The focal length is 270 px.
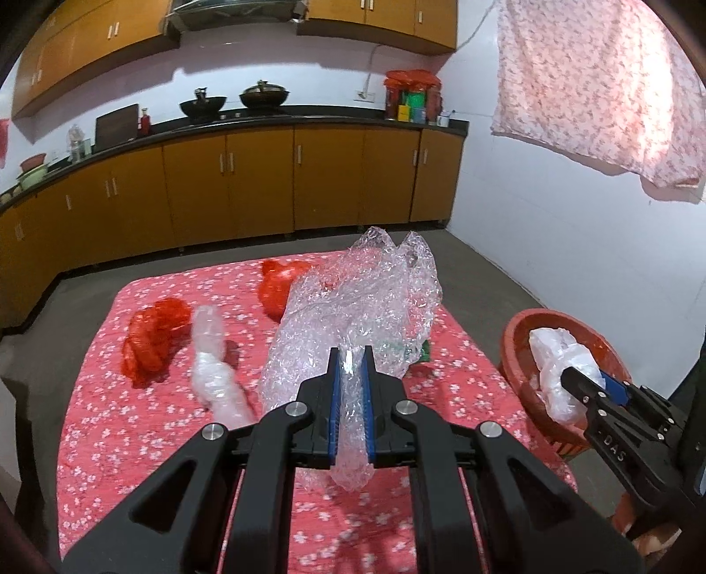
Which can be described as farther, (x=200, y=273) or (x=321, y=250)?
(x=321, y=250)

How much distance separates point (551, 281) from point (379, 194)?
1.174 m

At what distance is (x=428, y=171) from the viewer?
167.8cm

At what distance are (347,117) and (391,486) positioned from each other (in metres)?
1.619

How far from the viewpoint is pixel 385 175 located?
1614 mm

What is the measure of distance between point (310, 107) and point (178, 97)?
3.284ft

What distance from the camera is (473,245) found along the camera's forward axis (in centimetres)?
176.7

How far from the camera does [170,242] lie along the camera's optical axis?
1.378 meters

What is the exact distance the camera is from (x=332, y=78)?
5.207ft

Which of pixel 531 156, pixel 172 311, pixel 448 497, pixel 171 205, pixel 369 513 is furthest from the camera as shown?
pixel 171 205

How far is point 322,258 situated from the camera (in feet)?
1.604

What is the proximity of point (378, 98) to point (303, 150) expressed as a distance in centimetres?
95.5

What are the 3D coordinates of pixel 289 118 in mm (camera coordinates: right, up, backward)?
(-342, 912, -1244)

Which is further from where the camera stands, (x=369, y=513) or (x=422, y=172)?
(x=422, y=172)

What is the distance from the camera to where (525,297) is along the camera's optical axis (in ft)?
4.340

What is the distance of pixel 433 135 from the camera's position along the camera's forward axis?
1.529 meters

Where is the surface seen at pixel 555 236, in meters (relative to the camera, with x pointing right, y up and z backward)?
(1.056, 0.260, -1.114)
